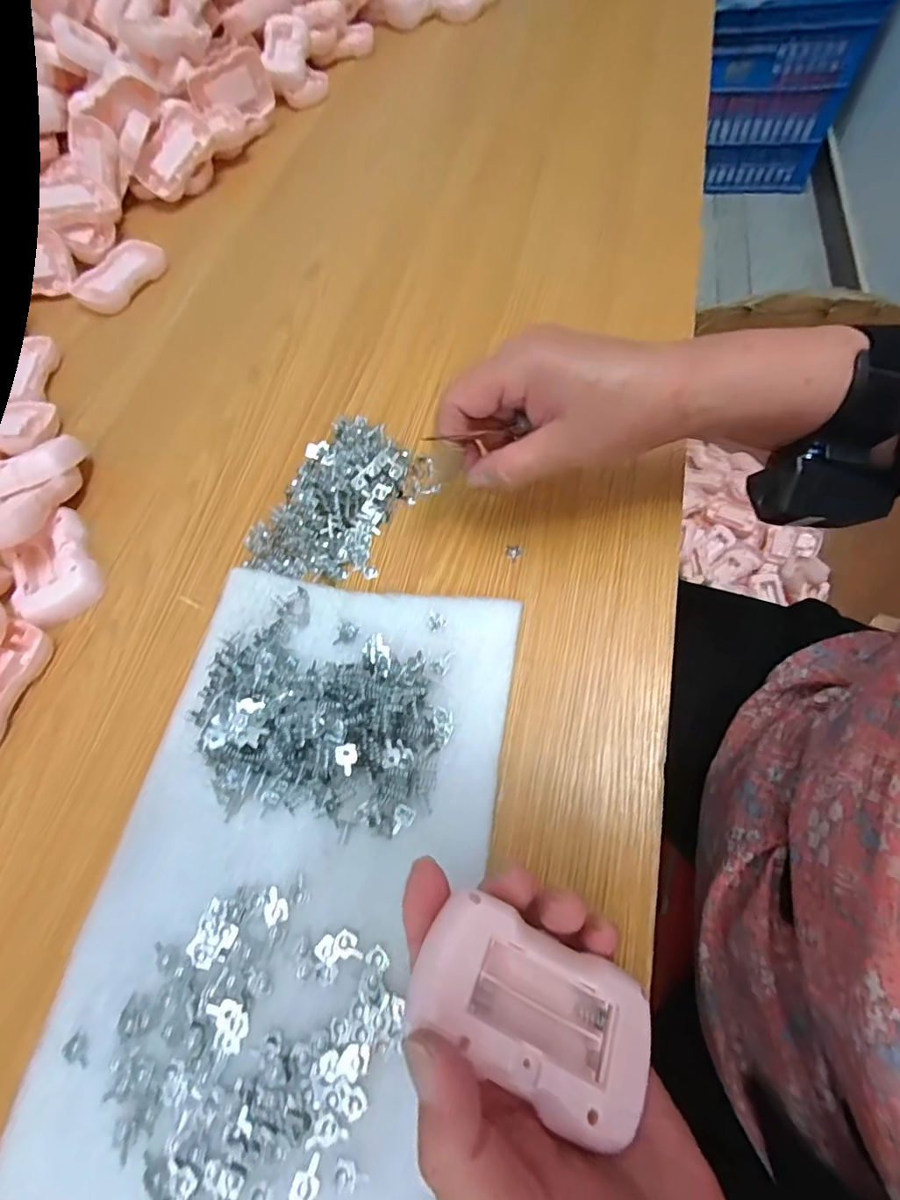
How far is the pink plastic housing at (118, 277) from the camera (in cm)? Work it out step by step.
Endpoints: (86, 308), (156, 245)
Physical span ≈ 9.3 cm
Span in pixels = √((156 − 86)² + (308 − 245)²) = 94 px
Focal length ≈ 520 px
Depth = focal length × physical span / span in pixels = 520 × 9.3 / 94 = 51.4 cm
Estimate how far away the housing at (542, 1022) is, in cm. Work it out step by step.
Endpoints: (417, 956), (647, 1088)
Physical span ≈ 9.7 cm
Span in pixels = √((647 − 417)² + (1088 − 956)²) = 265 px
Depth = focal length × physical span / span in pixels = 520 × 9.7 / 265 = 19.0 cm
